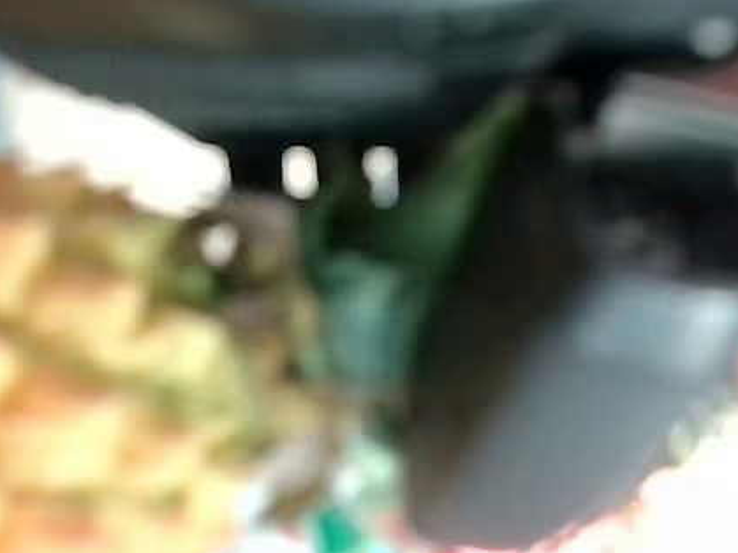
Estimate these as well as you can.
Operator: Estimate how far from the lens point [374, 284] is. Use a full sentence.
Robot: Seen from the camera, point [374, 284] lies at a depth of 3.0 inches.
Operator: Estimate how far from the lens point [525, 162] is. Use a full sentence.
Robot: Seen from the camera, point [525, 162] lies at a depth of 2.1 inches.
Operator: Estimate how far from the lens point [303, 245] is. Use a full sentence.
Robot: Seen from the camera, point [303, 245] lies at a depth of 4.6 inches.
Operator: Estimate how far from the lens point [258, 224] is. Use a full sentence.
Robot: Seen from the camera, point [258, 224] lies at a depth of 4.4 inches.
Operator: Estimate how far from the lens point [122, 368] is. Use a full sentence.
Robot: Seen from the camera, point [122, 368] lies at a depth of 4.0 inches.
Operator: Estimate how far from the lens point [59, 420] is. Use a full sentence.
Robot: Seen from the camera, point [59, 420] lies at a depth of 3.7 inches.
